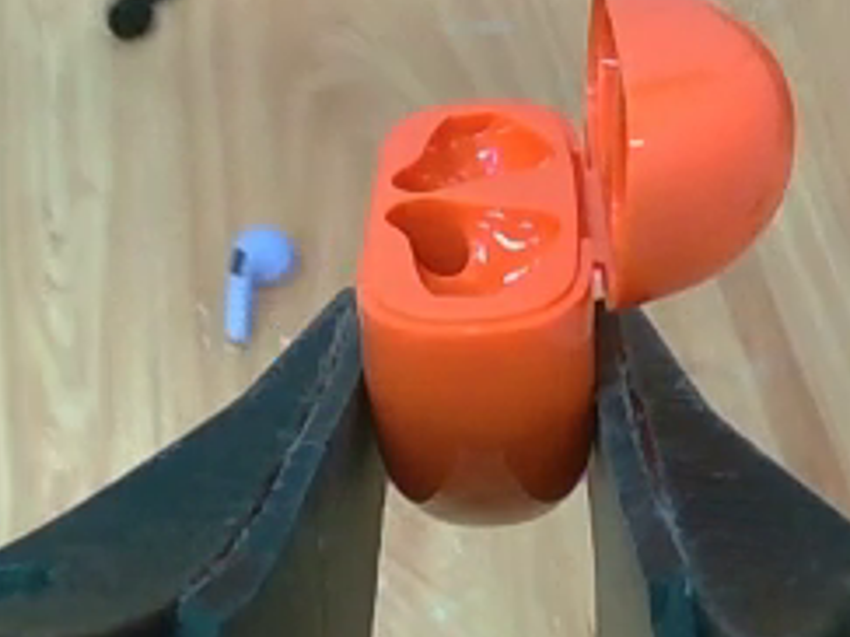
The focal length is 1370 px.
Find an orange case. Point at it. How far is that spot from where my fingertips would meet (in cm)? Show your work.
Where the fingertips would meet: pixel (490, 331), depth ≈ 14.9 cm
Orange case: pixel (508, 222), depth ≈ 12.4 cm
Ahead = object depth − fingertip depth = 12.4 − 14.9 = -2.5 cm
Right of the fingertips ≈ 0.3 cm
Down from the fingertips ≈ -1.3 cm
Distance = √(ahead² + right² + down²) = √((-2.5)² + 0.3² + (-1.3)²) = 2.8 cm
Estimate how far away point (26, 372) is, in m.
0.356
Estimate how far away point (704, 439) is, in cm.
10.2
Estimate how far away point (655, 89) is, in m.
0.112
